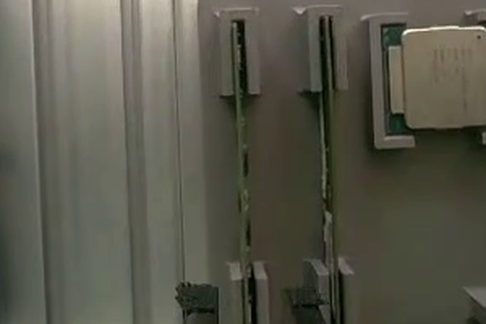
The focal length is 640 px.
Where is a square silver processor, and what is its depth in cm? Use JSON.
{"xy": [446, 59], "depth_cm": 27.2}
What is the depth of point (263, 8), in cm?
28.4
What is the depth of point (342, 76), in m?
0.261
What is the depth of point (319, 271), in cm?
26.7
